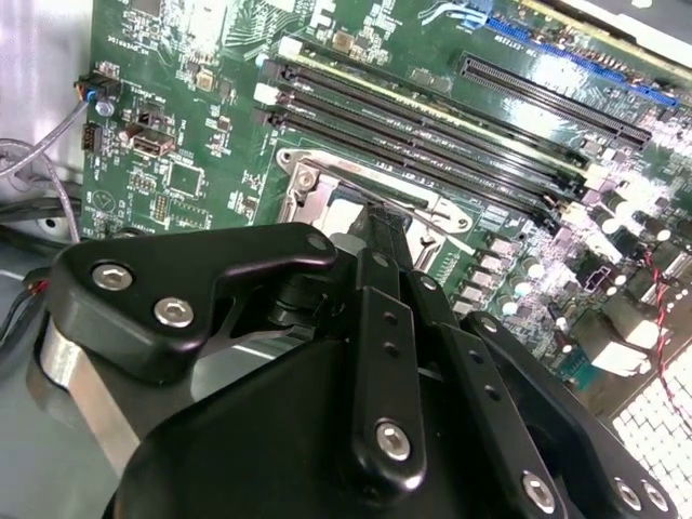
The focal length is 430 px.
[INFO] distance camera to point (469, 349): 9.8 centimetres
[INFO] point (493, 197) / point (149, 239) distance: 16.8 centimetres
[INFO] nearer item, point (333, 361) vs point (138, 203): point (333, 361)
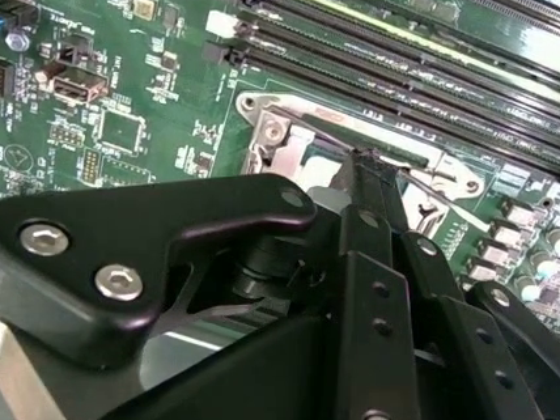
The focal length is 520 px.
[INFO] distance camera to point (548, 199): 20.2 centimetres
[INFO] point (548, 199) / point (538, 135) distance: 3.0 centimetres
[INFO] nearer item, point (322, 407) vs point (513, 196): point (322, 407)
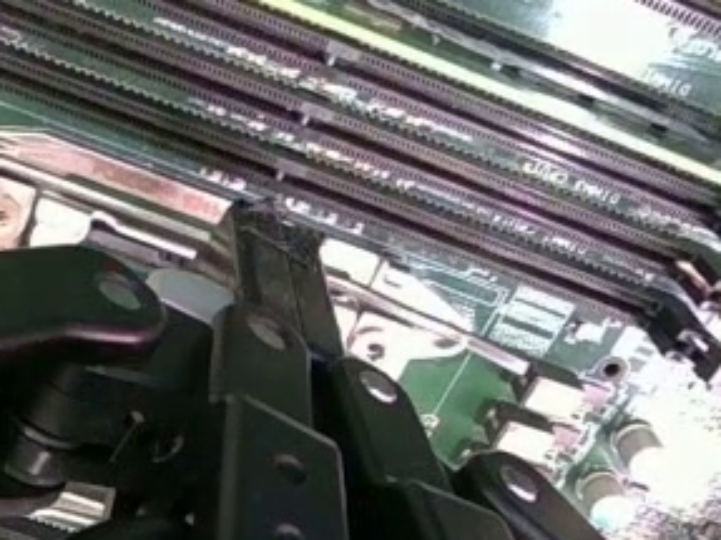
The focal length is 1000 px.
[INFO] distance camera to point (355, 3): 13.8 centimetres
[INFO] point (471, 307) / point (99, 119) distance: 7.4 centimetres
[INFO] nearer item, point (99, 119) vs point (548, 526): point (548, 526)
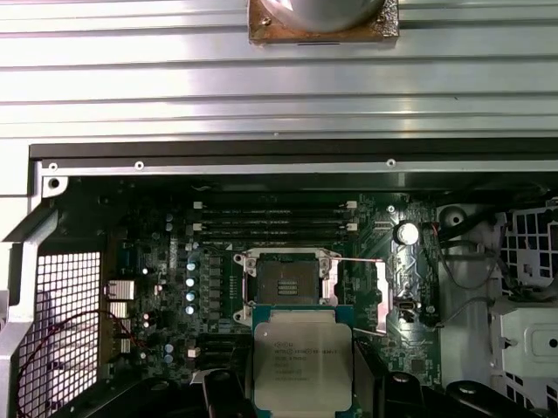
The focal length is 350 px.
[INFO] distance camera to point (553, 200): 26.8 centimetres
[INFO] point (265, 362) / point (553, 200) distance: 26.0 centimetres
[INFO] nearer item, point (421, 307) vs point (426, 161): point (426, 161)
